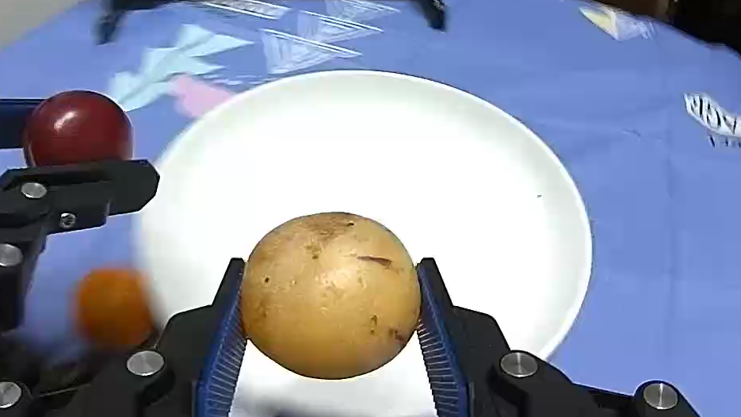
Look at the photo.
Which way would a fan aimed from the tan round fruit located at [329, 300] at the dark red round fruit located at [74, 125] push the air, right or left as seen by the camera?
Left

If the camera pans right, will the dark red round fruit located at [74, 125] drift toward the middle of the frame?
No

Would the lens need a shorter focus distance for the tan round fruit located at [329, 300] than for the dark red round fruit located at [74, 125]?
Yes

